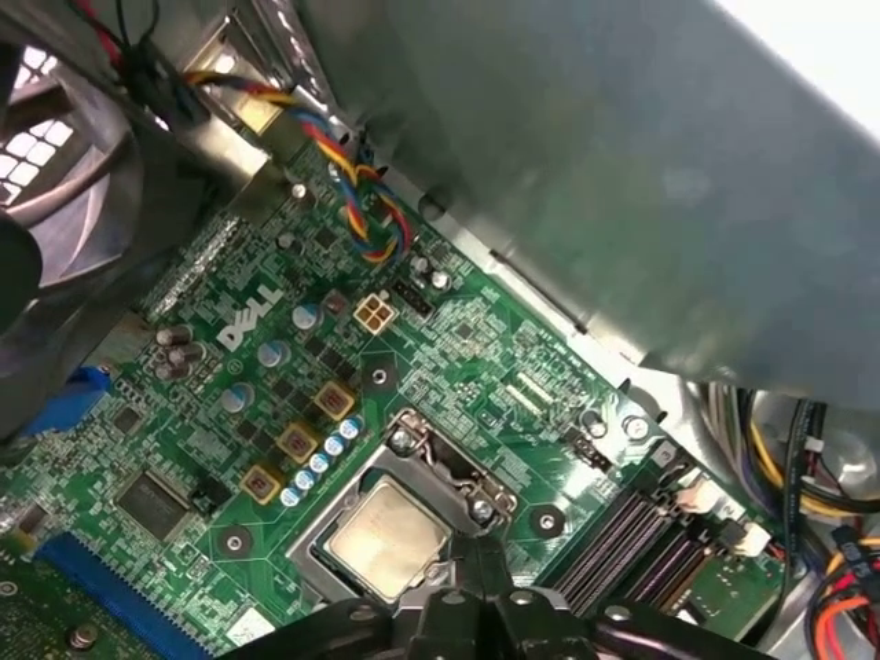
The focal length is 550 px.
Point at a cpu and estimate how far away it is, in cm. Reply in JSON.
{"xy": [388, 538], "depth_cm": 17.9}
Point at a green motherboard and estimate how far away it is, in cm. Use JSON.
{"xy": [206, 455], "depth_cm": 18.5}
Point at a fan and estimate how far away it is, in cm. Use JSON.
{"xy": [81, 151], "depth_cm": 13.0}
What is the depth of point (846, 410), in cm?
19.7
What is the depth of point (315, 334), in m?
0.185
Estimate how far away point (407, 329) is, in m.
0.184
